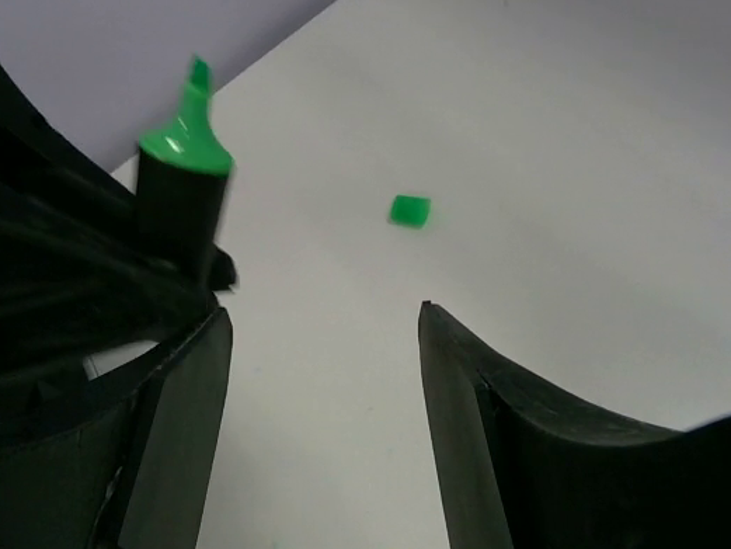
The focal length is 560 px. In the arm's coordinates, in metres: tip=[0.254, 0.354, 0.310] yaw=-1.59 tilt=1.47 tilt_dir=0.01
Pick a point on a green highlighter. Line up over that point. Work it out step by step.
Green highlighter: pixel (187, 167)
Going straight down, the gripper lands at: (467, 494)
Offset right in the picture ≈ -0.030 m
Offset up in the picture ≈ 0.036 m
Picture right, in the arm's axes = (cos(yaw), sin(yaw)) = (cos(-1.59), sin(-1.59)) = (-0.019, -1.000)
Picture up, in the arm's axes = (-sin(yaw), cos(yaw)) = (1.000, -0.019)
Move = offset right × picture right + offset up × picture up = -0.030 × (-0.019, -1.000) + 0.036 × (1.000, -0.019) = (0.037, 0.029) m
Target = tip + move = (0.254, 0.354) + (0.037, 0.029) = (0.291, 0.383) m
Distance to move = √(0.037² + 0.029²) = 0.047 m
Lined up before the move (within 0.02 m)? 0.047 ≥ 0.02, so no
